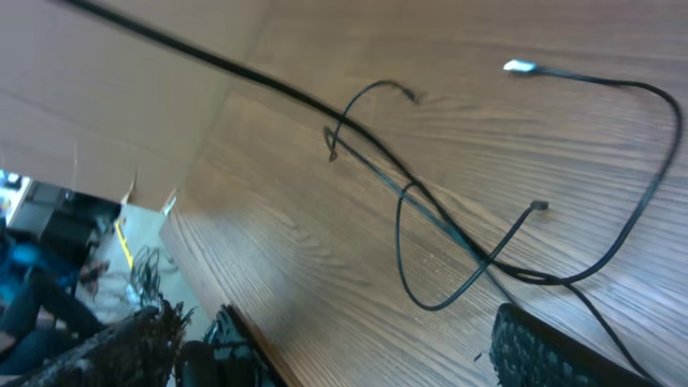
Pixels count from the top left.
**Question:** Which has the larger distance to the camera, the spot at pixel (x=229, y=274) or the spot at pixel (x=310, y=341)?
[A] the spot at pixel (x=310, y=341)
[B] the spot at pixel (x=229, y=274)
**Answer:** [B]

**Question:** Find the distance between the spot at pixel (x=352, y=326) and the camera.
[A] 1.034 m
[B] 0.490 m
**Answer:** [B]

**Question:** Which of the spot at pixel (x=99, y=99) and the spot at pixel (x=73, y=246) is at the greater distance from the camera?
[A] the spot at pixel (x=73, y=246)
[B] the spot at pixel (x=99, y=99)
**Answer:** [A]

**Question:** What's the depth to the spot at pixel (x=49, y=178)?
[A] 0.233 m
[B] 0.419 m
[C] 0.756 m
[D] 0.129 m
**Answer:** [C]

